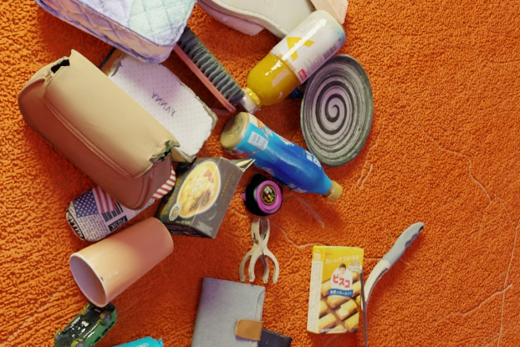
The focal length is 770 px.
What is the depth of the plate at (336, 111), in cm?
122.4
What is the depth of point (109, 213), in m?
0.994
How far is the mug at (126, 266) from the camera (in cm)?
101.0
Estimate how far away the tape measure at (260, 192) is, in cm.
115.2
